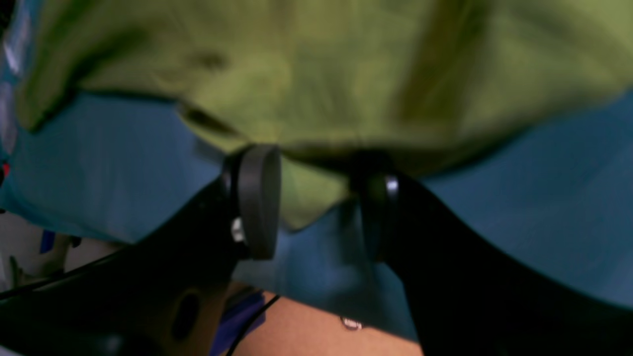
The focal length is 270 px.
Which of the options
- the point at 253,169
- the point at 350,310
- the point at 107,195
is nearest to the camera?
the point at 253,169

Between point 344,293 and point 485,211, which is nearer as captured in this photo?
point 485,211

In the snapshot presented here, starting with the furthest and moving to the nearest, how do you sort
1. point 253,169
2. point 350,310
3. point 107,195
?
1. point 107,195
2. point 350,310
3. point 253,169

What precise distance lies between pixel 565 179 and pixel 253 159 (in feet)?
0.353

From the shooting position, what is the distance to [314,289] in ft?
0.458

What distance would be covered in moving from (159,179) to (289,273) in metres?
0.122

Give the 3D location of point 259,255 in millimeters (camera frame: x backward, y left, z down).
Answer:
(-90, 19, 25)

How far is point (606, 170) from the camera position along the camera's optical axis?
0.289ft

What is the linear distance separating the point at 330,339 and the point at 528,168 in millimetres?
1079

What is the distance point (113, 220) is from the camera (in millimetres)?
230

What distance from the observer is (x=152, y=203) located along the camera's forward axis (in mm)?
204

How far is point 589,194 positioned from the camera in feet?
0.297

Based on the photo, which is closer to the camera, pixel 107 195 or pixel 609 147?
pixel 609 147

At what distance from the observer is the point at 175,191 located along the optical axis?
0.186m

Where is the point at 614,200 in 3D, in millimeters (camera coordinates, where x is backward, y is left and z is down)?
(-87, -97, 7)

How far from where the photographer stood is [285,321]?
1.083 m

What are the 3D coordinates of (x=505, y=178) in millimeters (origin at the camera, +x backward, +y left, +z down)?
(-95, -66, 0)

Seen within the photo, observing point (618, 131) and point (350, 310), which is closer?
point (618, 131)

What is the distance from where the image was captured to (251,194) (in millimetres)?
81

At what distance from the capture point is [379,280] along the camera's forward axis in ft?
0.407

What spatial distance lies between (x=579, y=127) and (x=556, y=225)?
3.4 cm

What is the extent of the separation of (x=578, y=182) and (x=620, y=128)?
2.0 cm

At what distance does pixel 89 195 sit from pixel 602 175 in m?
0.341
